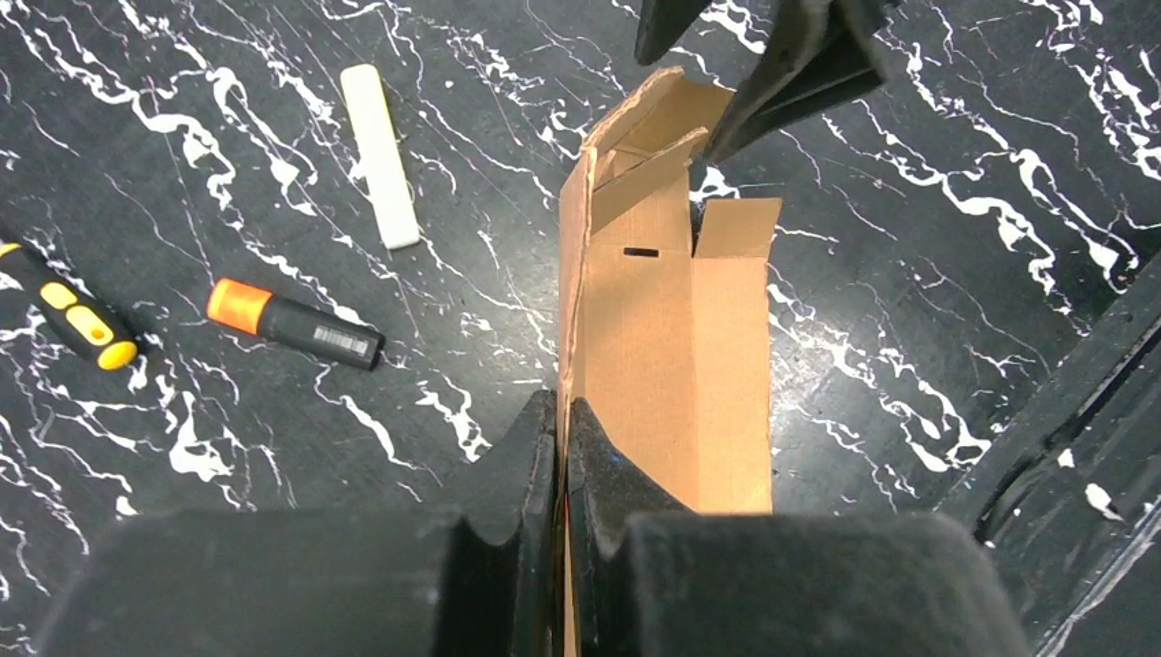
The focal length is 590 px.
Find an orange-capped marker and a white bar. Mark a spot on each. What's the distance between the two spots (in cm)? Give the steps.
Orange-capped marker: pixel (293, 323), depth ≈ 35.8 cm
White bar: pixel (379, 153), depth ≈ 37.1 cm
Difference in the image plane ≈ 11.7 cm
Depth difference = 37.1 - 35.8 = 1.3 cm
Straight-line distance = √(difference in the image plane² + depth difference²) = √(11.7² + 1.3²) = 11.8 cm
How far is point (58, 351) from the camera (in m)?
0.37
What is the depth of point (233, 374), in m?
0.37
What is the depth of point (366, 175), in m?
0.37
